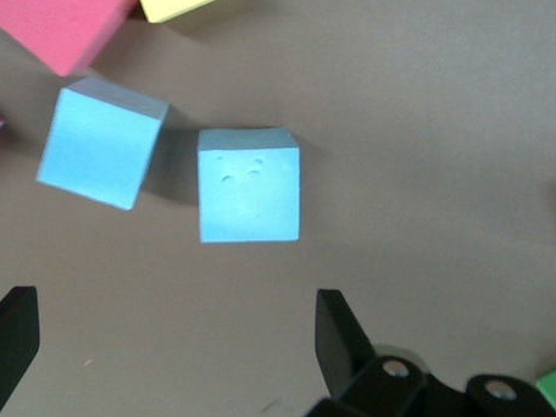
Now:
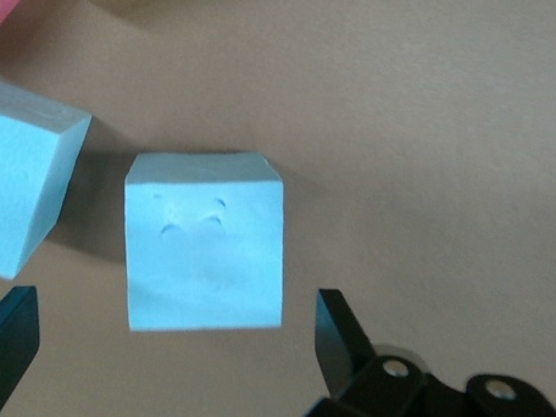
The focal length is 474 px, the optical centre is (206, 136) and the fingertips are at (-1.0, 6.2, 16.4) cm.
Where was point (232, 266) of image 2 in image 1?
[266, 203]
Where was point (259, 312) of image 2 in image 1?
[283, 232]
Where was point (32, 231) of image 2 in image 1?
[141, 180]
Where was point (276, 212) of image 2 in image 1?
[295, 168]
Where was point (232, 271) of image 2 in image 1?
[266, 206]
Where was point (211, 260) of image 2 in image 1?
[253, 199]
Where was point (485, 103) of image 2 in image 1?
[448, 90]
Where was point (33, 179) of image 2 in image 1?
[142, 149]
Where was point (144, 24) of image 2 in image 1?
[204, 41]
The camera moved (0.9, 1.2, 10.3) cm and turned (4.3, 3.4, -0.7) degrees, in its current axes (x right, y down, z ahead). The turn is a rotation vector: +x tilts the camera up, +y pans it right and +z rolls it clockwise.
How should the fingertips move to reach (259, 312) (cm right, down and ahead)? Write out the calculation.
Match in image 1: (283, 232)
Lens distortion: small
Corrected for the turn = (283, 232) rotated by (-4.3, -3.4, 0.7) degrees = (254, 270)
Shift in y = 270 − 312 = -42 px
Pixels from centre = 270 − 136 = 134 px
Depth = (focal length × move down − pixels from centre × move ahead) / shift = (474 × 1.2 − 134 × 10.3) / (-42) = (568.8 − 1380.2) / (-42) = -811.4 / (-42) = 19.3 cm
Right of the camera = (x − centre x) × depth / focal length = (259 − 206) × 19.3 / 474 = 2.2 cm
Down from the camera = (y − centre y) × depth / focal length = (312 − 136) × 19.3 / 474 = 7.2 cm
From the fingertips = (right, down, depth) − fingertips = (2.2, 7.2, 19.3) − (-1.0, 6.2, 16.4) = (3.2, 1.0, 2.9) cm
Between the fingers? no
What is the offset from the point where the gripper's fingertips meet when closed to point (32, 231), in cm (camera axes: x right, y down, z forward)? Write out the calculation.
Match in image 1: (141, 180)
Lens distortion: small
Corrected for the turn = (141, 180) rotated by (-4.3, -3.4, 0.7) degrees = (111, 216)
Shift in x = 111 − 32 = 79 px
Pixels from centre = 111 − 206 = -95 px
Depth = (focal length × move right − pixels from centre × move ahead) / shift = (474 × 0.9 − (-95) × 10.3) / 79 = (426.6 − (-978.5)) / 79 = 1405.1 / 79 = 17.8 cm
Right of the camera = (x − centre x) × depth / focal length = (32 − 206) × 17.8 / 474 = -6.5 cm
Down from the camera = (y − centre y) × depth / focal length = (231 − 136) × 17.8 / 474 = 3.6 cm
From the fingertips = (right, down, depth) − fingertips = (-6.5, 3.6, 17.8) − (-1.0, 6.2, 16.4) = (-5.5, -2.6, 1.4) cm
Between the fingers? no
